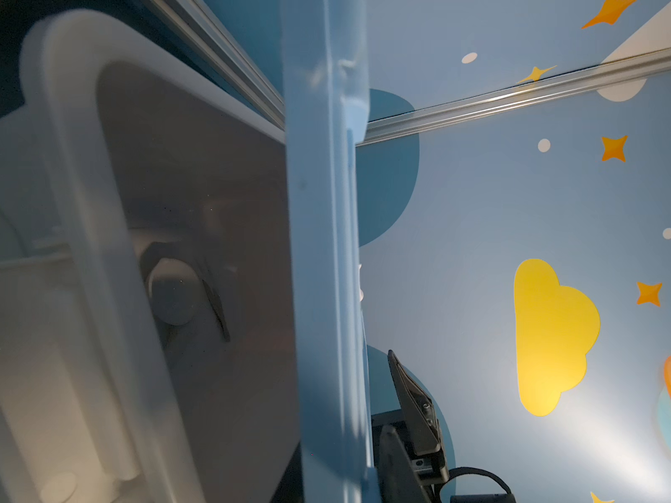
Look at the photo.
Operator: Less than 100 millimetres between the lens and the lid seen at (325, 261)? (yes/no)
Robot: Yes
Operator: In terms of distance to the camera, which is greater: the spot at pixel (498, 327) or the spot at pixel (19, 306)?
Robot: The spot at pixel (498, 327)
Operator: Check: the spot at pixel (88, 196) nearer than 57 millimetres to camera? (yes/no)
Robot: No
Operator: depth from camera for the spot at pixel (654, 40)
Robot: 510 millimetres
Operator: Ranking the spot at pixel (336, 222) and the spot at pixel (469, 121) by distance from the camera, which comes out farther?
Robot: The spot at pixel (469, 121)
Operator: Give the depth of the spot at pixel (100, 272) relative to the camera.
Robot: 91 millimetres
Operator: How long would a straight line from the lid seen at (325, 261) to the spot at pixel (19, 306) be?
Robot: 116 millimetres
